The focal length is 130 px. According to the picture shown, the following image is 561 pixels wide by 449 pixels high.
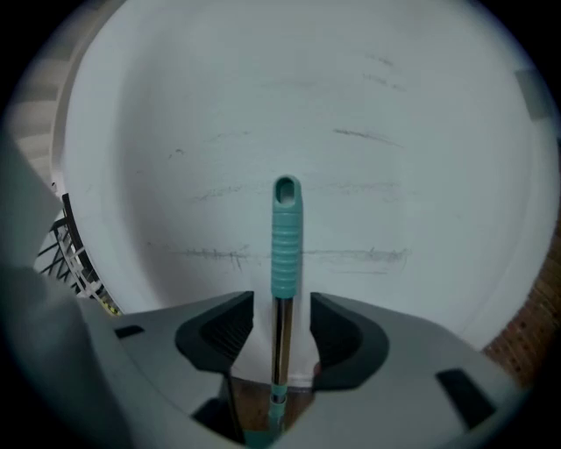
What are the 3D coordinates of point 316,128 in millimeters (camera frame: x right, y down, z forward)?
(27, -74, 88)

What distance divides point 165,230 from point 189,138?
0.12 metres

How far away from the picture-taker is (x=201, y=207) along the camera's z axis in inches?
4.75

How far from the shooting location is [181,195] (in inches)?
4.68

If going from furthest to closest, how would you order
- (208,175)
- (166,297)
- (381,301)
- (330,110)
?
(166,297) > (381,301) > (208,175) > (330,110)

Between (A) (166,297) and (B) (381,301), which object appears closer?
(B) (381,301)

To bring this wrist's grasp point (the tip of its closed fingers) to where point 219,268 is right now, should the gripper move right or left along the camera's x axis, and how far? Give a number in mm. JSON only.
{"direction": "left", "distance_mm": 66}

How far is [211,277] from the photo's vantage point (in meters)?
0.15

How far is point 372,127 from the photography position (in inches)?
3.17

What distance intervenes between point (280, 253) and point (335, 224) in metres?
0.05

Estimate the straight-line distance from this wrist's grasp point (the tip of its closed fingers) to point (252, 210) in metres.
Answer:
0.07

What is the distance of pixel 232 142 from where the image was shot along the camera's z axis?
0.10m

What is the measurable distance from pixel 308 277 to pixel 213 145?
0.16 metres

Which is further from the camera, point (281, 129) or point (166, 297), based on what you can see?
point (166, 297)

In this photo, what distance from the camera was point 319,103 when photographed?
3.16 inches

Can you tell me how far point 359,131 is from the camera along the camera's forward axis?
84 mm

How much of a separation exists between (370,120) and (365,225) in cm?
9.0

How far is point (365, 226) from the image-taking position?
4.24 inches

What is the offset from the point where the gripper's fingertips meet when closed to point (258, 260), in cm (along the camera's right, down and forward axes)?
(-1.7, -1.5, 2.5)

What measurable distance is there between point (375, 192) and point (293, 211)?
73 mm

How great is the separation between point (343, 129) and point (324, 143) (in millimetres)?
19

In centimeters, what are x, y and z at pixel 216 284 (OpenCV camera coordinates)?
(-8.3, 7.8, 15.3)

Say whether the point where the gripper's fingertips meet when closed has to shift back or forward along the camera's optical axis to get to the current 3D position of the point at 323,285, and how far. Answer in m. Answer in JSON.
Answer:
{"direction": "forward", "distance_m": 0.025}

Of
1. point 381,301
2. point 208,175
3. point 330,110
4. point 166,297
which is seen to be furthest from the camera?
point 166,297

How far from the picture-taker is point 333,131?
0.09 m

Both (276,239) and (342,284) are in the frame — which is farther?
(342,284)

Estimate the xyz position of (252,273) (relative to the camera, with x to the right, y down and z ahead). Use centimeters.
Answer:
(-3.2, 5.4, 13.8)
